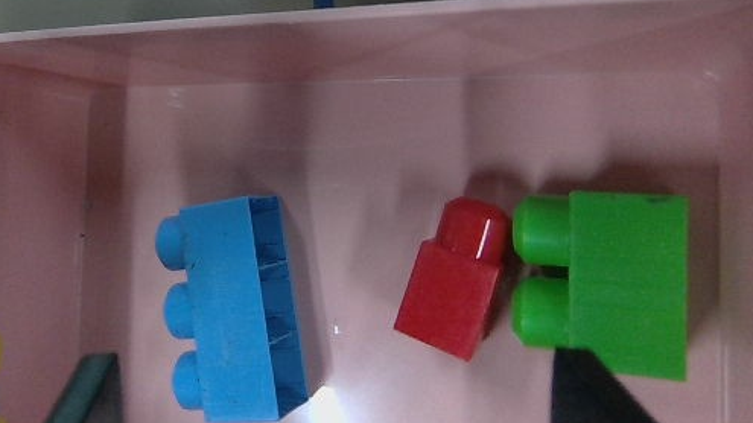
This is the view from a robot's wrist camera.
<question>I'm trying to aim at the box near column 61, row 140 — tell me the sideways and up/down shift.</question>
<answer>left by 12.8 centimetres and up by 2.1 centimetres</answer>
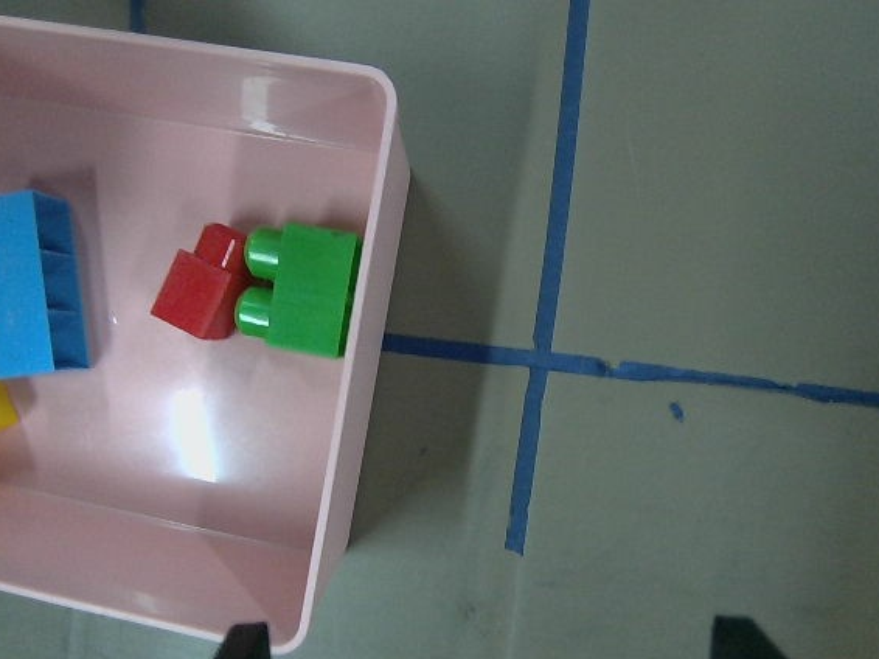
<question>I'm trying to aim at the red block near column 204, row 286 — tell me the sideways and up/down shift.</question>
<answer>left by 13.1 centimetres and up by 8.1 centimetres</answer>
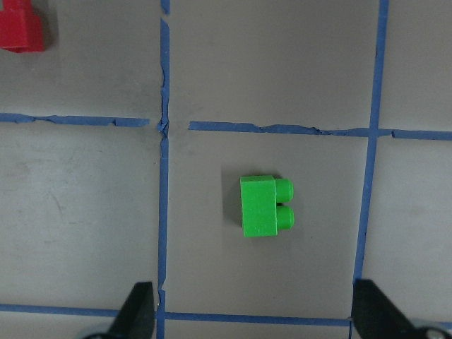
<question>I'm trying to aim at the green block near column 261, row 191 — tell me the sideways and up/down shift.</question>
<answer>right by 2.3 centimetres and up by 1.6 centimetres</answer>
